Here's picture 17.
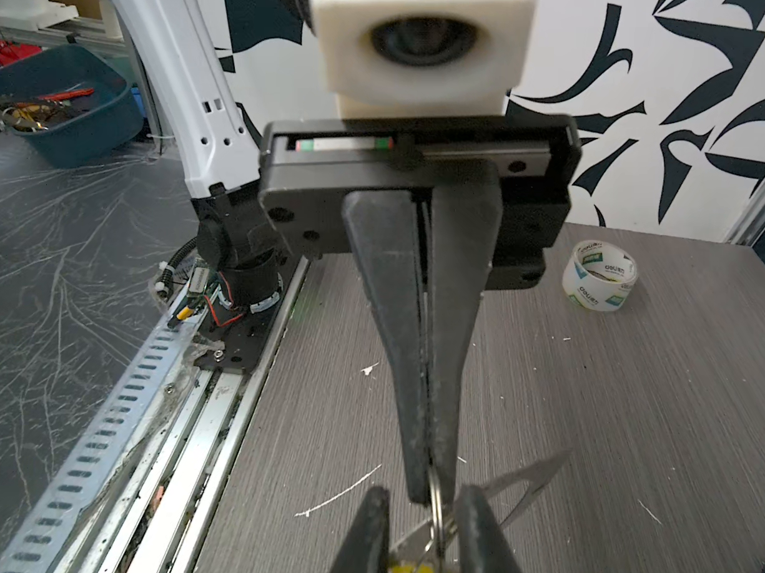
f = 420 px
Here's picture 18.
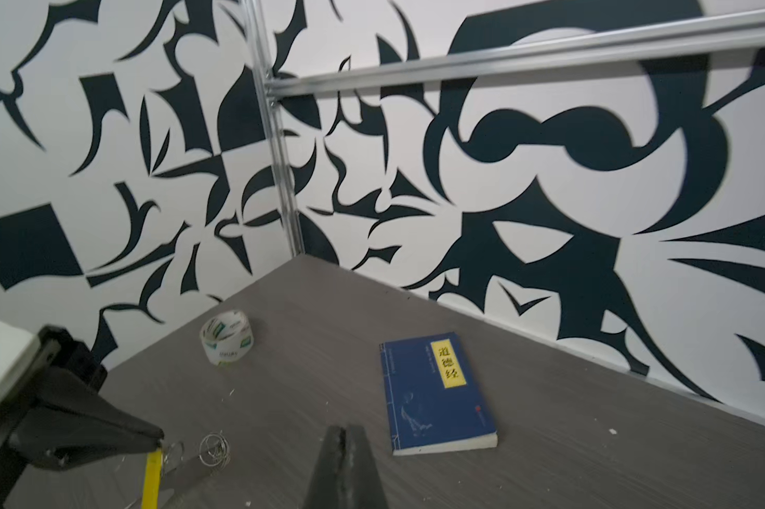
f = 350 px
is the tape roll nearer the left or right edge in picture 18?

Left.

